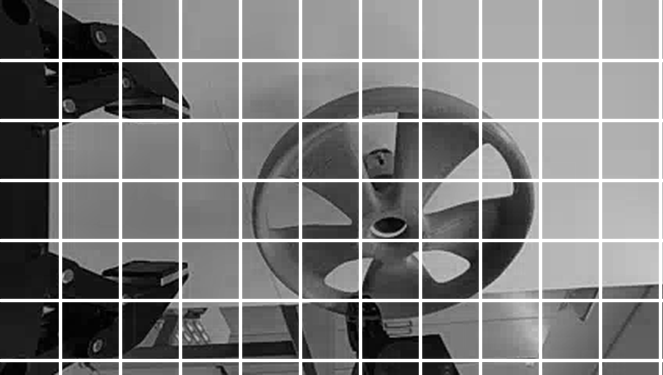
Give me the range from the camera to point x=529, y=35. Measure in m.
The distance between the lens and point x=529, y=35 is 0.364 m.

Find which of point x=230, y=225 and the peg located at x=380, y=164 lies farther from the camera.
Ranking point x=230, y=225 and the peg located at x=380, y=164 by depth, the farther comes out as point x=230, y=225.

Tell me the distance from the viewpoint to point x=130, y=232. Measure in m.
Point x=130, y=232 has a depth from the camera of 0.549 m.

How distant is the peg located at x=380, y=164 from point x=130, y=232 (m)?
The segment joining point x=130, y=232 and the peg located at x=380, y=164 has a length of 0.423 m.

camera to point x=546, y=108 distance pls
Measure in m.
The distance between the lens and point x=546, y=108 is 0.411 m.

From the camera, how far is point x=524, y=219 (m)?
The z-distance from the camera to point x=524, y=219 is 0.334 m.

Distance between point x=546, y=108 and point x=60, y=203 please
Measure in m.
Measured point to point, point x=546, y=108 and point x=60, y=203 are 0.704 m apart.

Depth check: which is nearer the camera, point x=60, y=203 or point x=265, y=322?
Point x=60, y=203 and point x=265, y=322 differ in depth, and the closer of them is point x=60, y=203.

